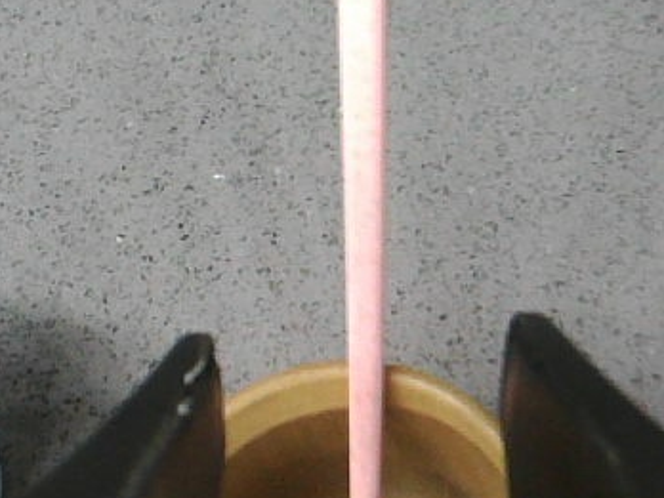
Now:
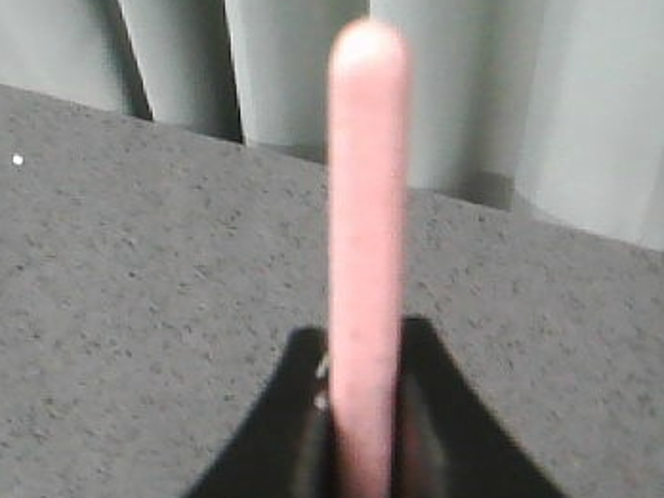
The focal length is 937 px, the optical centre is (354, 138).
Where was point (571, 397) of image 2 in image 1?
[567, 24]
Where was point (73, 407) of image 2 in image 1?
[1, 82]
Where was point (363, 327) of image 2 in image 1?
moved
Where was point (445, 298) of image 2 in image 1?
out of view
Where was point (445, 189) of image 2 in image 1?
out of view
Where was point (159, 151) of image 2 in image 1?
out of view
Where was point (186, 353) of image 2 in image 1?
[124, 18]
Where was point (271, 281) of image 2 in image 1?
out of view
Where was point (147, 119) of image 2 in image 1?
out of view
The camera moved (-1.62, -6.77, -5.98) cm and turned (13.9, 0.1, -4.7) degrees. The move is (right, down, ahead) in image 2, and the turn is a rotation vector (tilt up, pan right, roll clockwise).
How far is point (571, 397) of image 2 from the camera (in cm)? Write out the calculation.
In image 1: (567, 24)
Lens distortion: small
With the camera's turn undone = (567, 24) rotated by (-13.9, -0.1, 4.7) degrees = (565, 270)
Disparity in y = 270 - 397 = -127 px
Pixels from centre = 270 - 138 = 132 px
Depth = (focal length × move down - pixels from centre × move ahead) / disparity = (937 × (-6.77) - 132 × (-5.98)) / (-127) = (-6343.49 - (-789.36)) / (-127) = -5554.13 / (-127) = 43.7 cm
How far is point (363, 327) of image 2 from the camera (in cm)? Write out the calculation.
In image 1: it moved, so can't triangulate
Depth ≈ 9.2 cm
